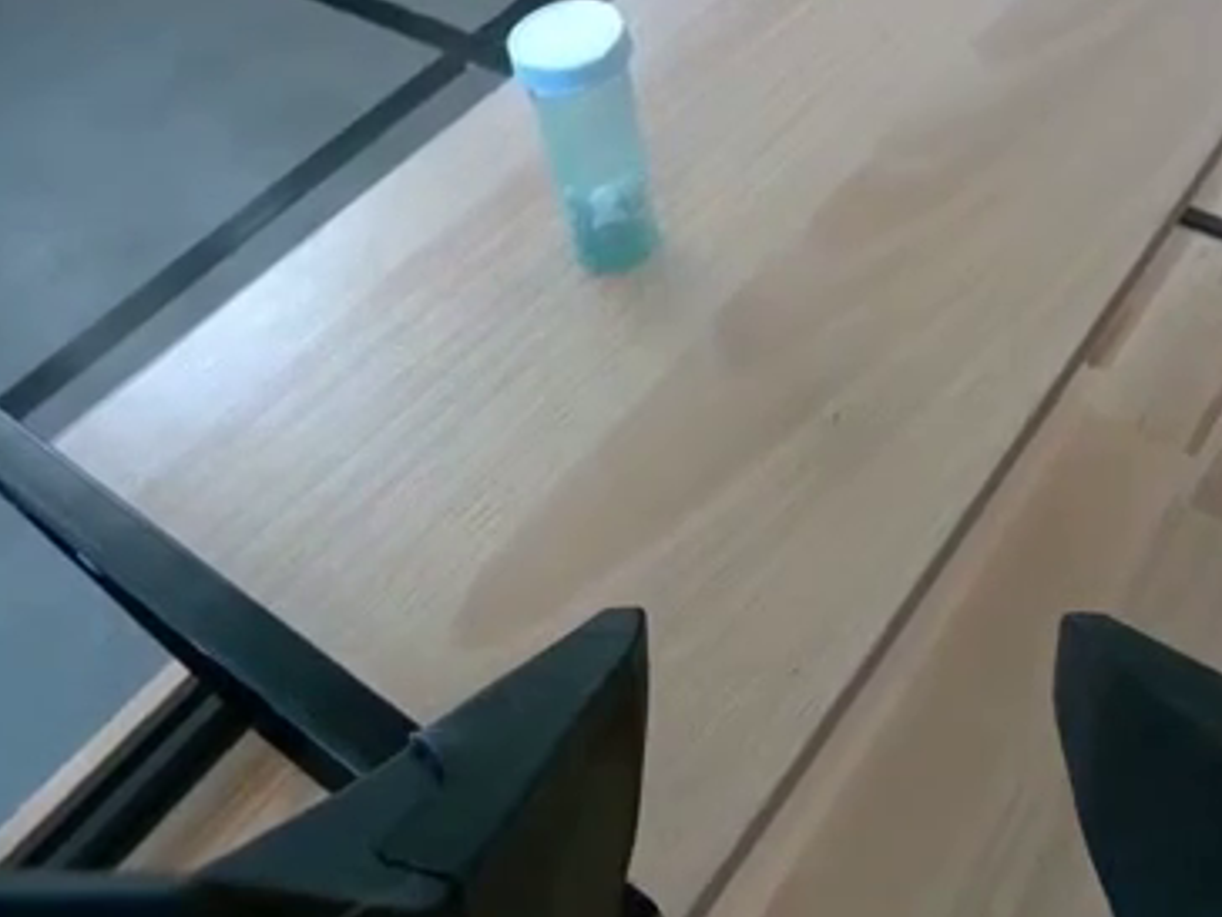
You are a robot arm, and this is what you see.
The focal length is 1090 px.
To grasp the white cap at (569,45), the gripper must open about 2.7 cm.
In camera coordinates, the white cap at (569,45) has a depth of 23.9 cm.
